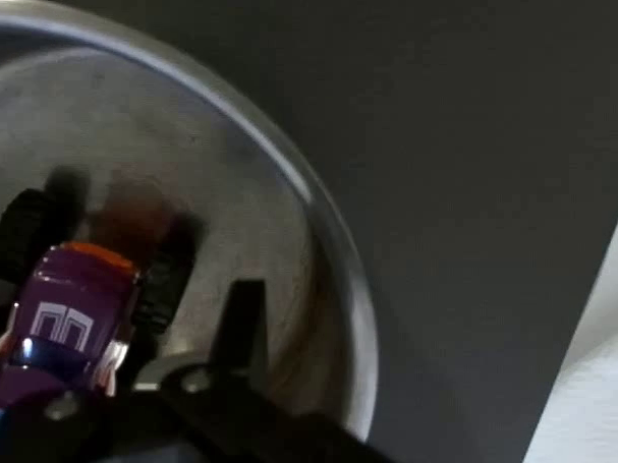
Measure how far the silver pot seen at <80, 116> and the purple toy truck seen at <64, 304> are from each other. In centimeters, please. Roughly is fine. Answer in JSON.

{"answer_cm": 5}

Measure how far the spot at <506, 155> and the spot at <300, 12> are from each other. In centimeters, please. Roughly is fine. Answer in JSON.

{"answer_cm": 7}

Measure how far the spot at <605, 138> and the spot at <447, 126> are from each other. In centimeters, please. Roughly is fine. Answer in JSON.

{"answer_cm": 5}

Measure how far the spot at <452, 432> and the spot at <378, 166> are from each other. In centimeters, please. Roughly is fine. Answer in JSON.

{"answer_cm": 10}

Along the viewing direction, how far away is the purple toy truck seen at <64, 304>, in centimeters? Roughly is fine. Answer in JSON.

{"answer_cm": 19}

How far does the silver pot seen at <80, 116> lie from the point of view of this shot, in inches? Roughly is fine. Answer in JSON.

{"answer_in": 8}

